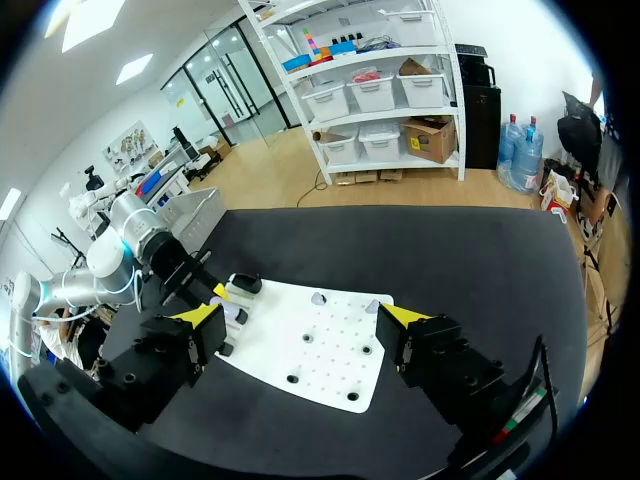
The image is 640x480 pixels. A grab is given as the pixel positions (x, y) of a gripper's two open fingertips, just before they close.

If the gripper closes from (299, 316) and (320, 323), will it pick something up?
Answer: No

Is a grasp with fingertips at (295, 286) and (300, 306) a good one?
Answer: No

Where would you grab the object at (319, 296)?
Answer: [[305, 309], [334, 295]]

